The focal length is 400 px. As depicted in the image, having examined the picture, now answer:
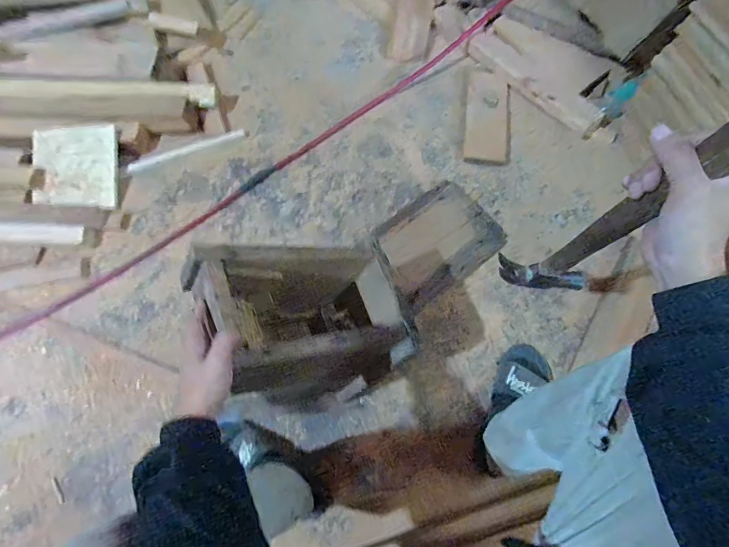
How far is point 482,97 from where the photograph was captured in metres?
1.03

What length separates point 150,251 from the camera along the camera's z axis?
932 millimetres

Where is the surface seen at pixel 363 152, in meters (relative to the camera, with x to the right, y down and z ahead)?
(0.002, -0.299, 1.011)

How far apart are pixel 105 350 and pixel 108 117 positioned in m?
0.55

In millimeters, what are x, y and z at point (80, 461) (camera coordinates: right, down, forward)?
(-527, 354, 777)

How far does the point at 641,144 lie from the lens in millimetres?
897

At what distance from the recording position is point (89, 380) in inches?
32.89

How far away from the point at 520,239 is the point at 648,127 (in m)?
0.37

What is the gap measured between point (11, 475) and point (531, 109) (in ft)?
4.41

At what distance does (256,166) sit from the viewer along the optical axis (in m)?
1.01

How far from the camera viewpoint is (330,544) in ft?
2.22

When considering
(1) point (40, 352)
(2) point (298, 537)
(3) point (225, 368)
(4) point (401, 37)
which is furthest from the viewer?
(4) point (401, 37)

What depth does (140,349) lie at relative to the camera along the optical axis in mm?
853

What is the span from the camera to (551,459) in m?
0.49

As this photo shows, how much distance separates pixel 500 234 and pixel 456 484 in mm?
526

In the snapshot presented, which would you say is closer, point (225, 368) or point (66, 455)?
point (225, 368)

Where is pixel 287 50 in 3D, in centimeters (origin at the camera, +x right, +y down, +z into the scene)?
(-20.5, -61.1, 114.9)

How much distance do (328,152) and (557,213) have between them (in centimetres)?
57.1

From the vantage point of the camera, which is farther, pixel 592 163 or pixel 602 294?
pixel 592 163

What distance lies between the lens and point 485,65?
1.08 m

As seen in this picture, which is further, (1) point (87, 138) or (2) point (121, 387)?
(1) point (87, 138)

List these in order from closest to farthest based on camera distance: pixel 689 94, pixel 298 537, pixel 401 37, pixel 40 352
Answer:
pixel 298 537, pixel 689 94, pixel 40 352, pixel 401 37

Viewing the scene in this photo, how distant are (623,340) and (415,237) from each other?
43.5 centimetres
